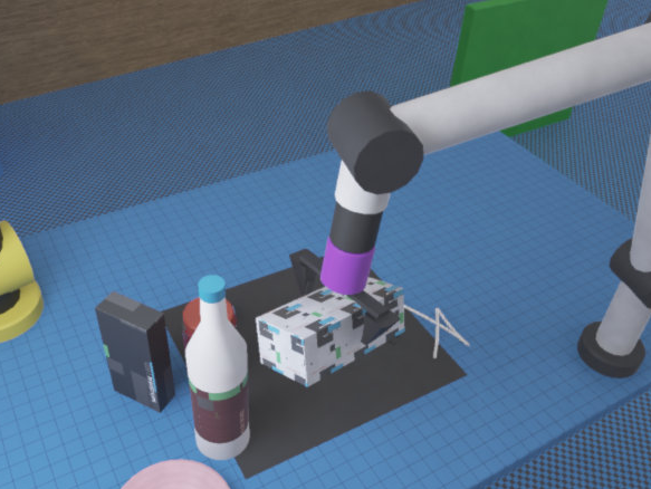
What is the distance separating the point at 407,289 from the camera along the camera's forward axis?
1206 mm

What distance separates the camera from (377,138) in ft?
2.101

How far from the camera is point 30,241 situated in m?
1.248

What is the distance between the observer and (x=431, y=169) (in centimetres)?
151.4

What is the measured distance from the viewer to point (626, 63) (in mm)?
687

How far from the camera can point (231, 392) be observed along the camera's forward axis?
83.5cm

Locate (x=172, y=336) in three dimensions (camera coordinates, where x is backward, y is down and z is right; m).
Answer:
(-1.088, 0.151, -0.251)

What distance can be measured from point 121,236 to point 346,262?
2.215ft

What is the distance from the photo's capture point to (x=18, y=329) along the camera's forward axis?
3.477 feet

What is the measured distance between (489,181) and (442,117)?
855 millimetres

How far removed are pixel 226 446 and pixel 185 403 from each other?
0.120 m

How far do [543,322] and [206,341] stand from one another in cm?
64.1

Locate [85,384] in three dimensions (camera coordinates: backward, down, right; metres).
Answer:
(-1.006, 0.213, -0.365)

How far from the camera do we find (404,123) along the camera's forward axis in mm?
666

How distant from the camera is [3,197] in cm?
267.4

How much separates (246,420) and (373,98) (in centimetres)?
47.3

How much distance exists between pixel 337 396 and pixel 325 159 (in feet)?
2.176

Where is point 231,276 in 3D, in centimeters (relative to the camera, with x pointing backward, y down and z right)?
(-120.7, 5.8, -17.0)
